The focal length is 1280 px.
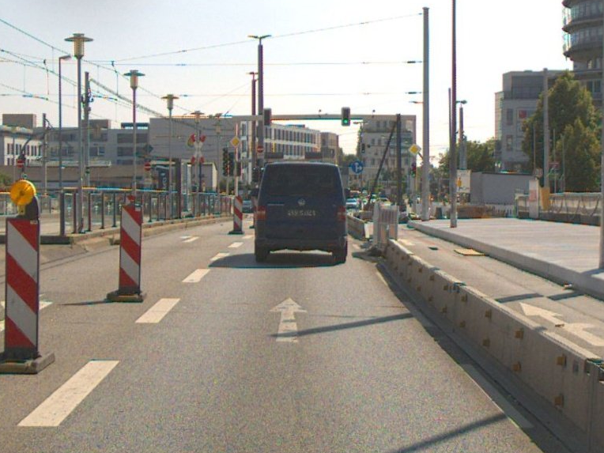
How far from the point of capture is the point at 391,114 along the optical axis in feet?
249

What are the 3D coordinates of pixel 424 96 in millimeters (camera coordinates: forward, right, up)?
(60805, 5824, 5923)

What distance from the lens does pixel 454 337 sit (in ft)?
43.2

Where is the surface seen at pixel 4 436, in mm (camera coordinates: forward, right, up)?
(7719, -1788, -1202)

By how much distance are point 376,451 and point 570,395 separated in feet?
4.82

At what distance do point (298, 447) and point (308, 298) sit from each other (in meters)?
9.92

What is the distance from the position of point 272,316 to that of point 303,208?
32.2ft

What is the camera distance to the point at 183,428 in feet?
26.8

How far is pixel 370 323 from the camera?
14.4 m

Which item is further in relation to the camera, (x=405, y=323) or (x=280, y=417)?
(x=405, y=323)

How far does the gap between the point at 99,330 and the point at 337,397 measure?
15.5 ft

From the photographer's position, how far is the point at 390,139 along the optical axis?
250ft

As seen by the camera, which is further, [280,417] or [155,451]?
[280,417]

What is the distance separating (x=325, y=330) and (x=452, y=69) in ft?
109

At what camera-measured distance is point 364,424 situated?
8.29 meters

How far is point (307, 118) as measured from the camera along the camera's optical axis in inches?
2997

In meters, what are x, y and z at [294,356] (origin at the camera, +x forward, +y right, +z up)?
(11.56, -0.06, -1.12)

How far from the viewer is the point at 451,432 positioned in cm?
810

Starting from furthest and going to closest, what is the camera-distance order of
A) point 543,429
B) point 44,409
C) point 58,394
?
1. point 58,394
2. point 44,409
3. point 543,429

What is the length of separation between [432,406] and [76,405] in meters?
2.47

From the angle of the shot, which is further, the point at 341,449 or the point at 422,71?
the point at 422,71

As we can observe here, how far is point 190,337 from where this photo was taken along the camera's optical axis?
1281cm

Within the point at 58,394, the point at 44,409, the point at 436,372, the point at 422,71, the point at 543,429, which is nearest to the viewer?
the point at 543,429
